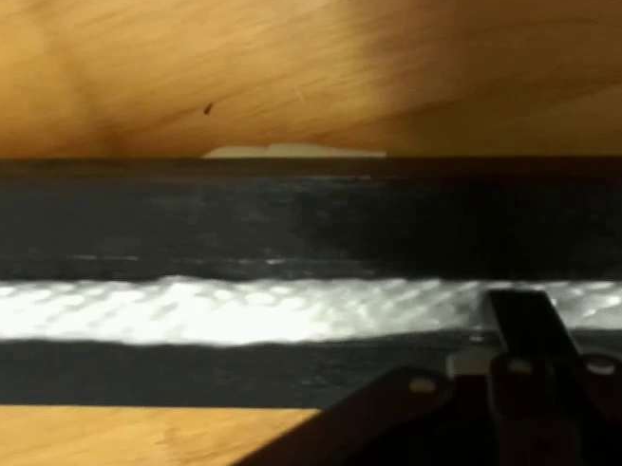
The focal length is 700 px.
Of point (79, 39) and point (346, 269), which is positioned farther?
point (79, 39)

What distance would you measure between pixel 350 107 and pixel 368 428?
121 millimetres

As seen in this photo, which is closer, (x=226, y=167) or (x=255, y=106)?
(x=226, y=167)

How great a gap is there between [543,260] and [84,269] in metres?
0.11

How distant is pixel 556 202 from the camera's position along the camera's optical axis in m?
0.15

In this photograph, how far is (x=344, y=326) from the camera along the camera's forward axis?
17.5 cm

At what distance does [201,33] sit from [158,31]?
13 mm

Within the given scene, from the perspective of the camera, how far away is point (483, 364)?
145mm

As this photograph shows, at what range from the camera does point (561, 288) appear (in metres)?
0.16

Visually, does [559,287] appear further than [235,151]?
No

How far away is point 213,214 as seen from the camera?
6.62 inches

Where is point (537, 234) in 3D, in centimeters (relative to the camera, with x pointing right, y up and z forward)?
(5.2, 0.0, 15.6)

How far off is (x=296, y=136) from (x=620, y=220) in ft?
0.33

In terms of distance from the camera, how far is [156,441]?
0.28m

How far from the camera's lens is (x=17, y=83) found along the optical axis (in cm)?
22.2

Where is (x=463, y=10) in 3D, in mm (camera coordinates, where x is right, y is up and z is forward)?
(42, 61, 189)

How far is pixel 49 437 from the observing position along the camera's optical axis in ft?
0.93
